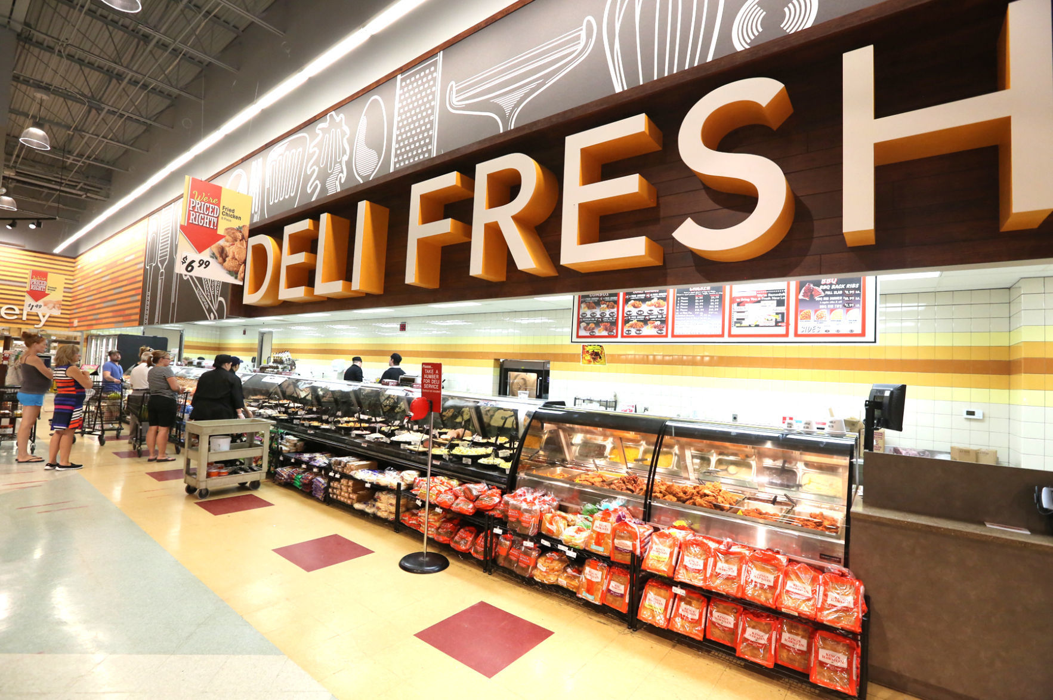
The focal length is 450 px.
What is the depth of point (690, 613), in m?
2.781
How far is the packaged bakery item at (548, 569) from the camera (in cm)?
342.6
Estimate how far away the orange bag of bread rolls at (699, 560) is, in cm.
273.8
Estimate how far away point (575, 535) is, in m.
3.186
